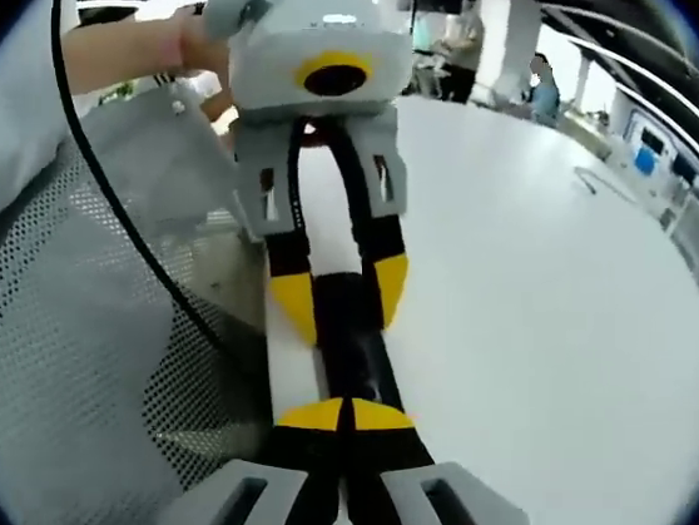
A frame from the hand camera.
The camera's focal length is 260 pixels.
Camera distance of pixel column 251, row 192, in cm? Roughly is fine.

12

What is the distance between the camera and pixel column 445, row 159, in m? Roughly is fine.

0.35

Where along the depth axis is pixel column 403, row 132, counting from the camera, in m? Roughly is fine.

0.41

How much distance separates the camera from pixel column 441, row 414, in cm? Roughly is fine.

13

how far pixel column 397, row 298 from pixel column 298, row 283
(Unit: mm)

59

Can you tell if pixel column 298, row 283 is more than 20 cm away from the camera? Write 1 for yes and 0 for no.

0

